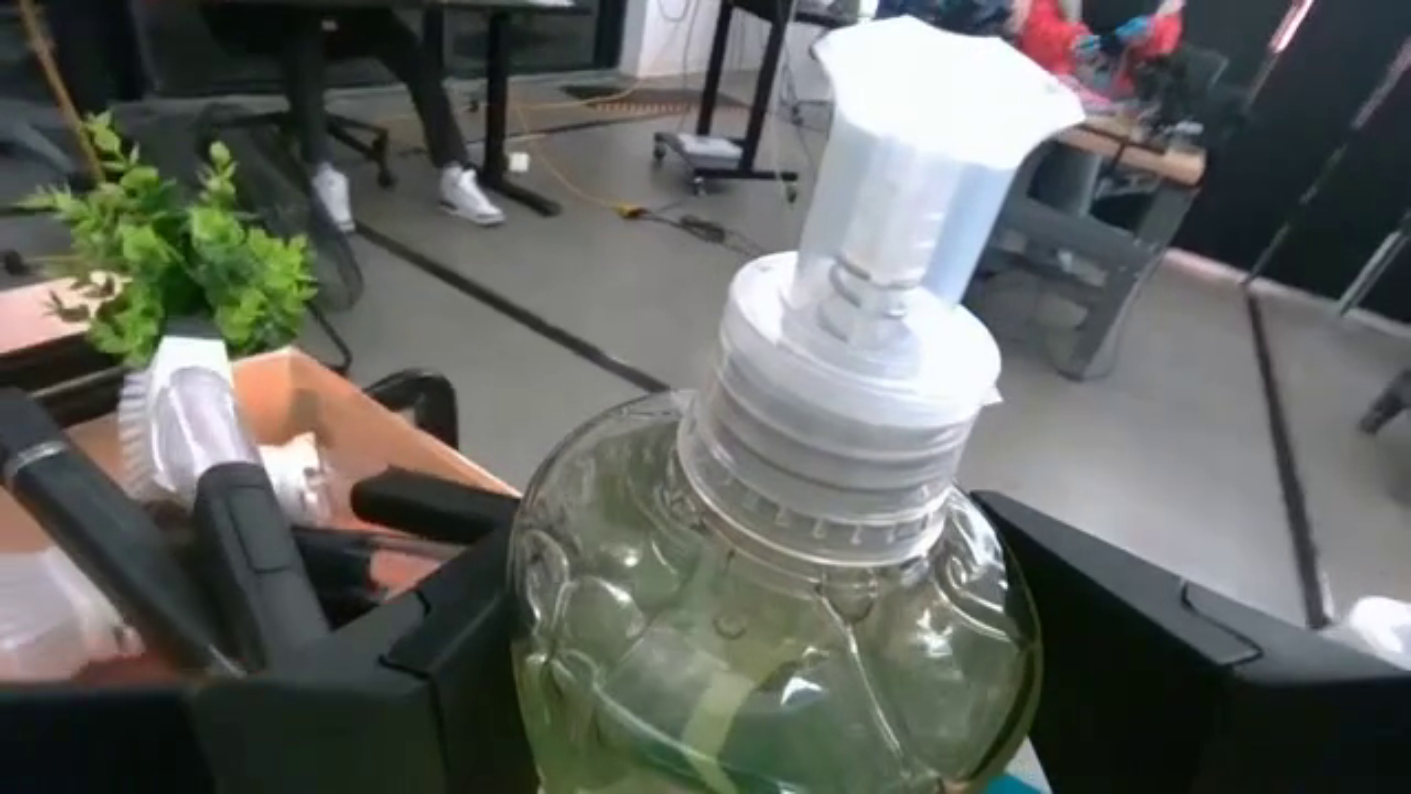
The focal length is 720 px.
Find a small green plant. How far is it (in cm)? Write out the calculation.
Location: (179, 256)
Opposite edges: (95, 345), (232, 178)
Size in the image = sqrt((232 - 95)^2 + (345 - 178)^2) = 216 px
Real size: about 11.2 cm
Depth = focal length * real size / size in the image = 720 * 11.2 / 216 = 37.3 cm
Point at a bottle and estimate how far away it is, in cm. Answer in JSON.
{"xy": [777, 638], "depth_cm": 6.9}
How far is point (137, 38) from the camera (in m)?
2.808
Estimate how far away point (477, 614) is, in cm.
6.7
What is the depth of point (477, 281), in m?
2.423
